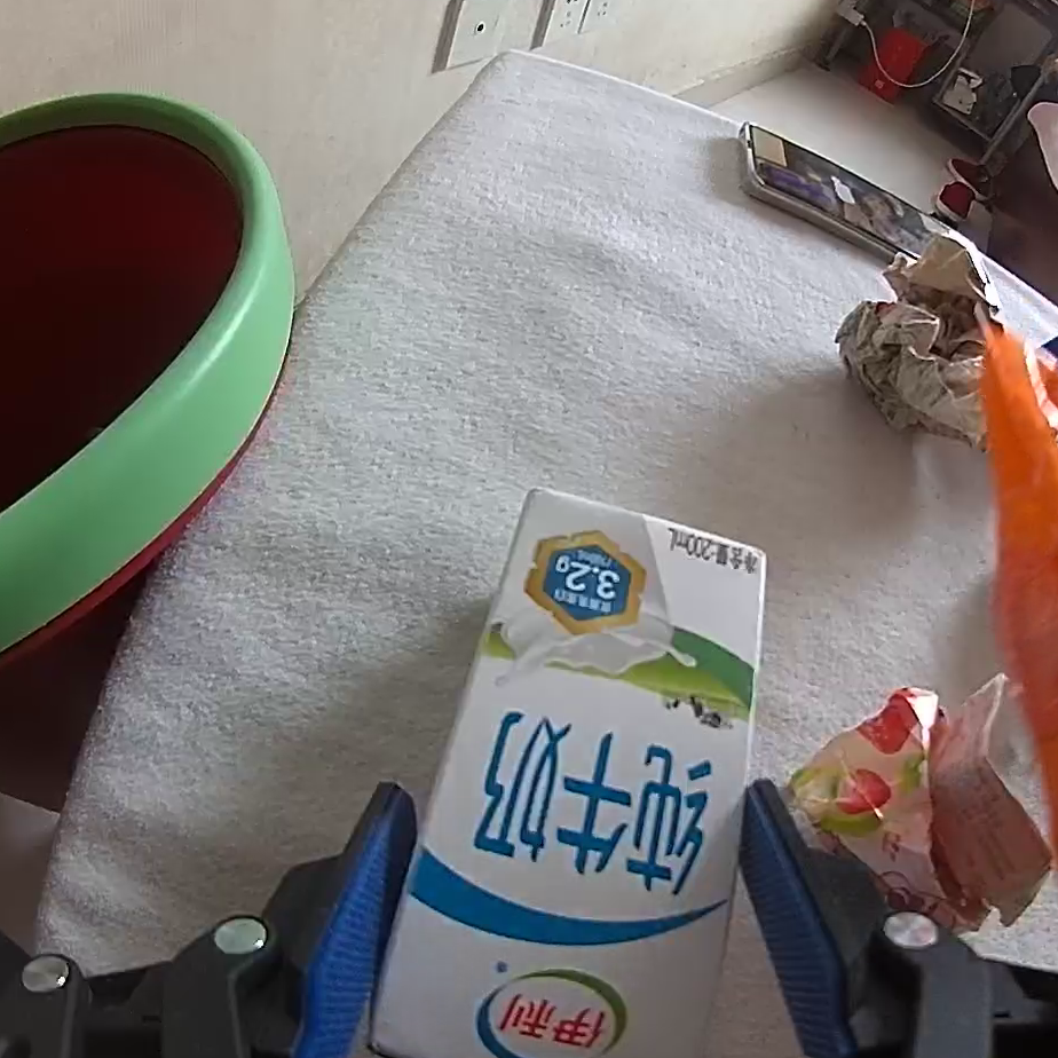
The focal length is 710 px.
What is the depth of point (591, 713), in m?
0.117
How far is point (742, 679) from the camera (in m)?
0.126
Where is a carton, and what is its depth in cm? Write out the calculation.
Location: (584, 795)
Edge pixels: (437, 768), (737, 848)
Size in pixels = √((737 − 437)² + (848 − 768)²) = 310 px
Physical size ≈ 5.0 cm
Depth = focal length × physical size ÷ size in pixels = 710 × 5.0 ÷ 310 = 11.5 cm
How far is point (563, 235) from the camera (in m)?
0.232
